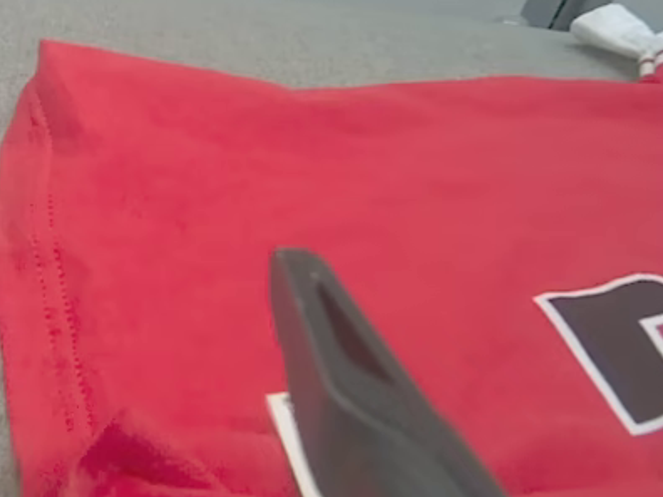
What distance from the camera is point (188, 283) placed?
0.208 metres

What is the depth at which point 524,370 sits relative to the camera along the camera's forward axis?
216 mm

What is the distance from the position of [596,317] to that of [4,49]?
0.695 ft

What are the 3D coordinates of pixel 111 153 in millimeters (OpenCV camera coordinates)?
(-61, -27, 225)

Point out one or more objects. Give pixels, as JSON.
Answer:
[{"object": "white label", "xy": [292, 444]}]

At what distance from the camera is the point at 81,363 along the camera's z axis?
18.0 cm

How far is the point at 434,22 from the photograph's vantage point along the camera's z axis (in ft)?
1.312

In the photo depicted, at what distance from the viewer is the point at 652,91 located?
0.333 metres

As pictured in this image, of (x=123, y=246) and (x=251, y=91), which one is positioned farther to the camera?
(x=251, y=91)

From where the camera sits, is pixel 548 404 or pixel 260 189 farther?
pixel 260 189

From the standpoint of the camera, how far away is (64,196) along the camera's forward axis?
21.4cm

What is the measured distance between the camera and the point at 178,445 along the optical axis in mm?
151

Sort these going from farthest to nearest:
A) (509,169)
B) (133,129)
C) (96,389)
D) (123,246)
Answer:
(509,169) > (133,129) > (123,246) > (96,389)

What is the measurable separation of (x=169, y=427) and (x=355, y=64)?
0.202m

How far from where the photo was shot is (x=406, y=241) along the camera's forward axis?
0.244 m

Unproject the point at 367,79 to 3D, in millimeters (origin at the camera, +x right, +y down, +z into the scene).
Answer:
(13, -65, 325)

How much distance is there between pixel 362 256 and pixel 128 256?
2.55 inches

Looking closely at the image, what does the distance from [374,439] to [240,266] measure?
0.140 meters
